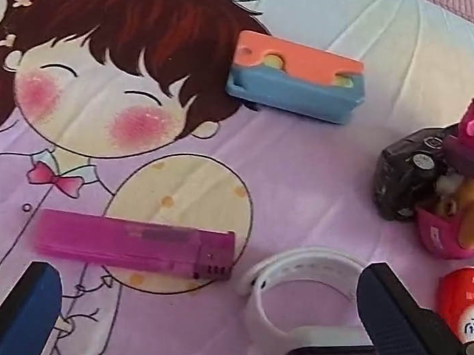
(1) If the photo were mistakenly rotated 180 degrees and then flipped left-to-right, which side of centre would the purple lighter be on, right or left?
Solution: left
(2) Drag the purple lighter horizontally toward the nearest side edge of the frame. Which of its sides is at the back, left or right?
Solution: right
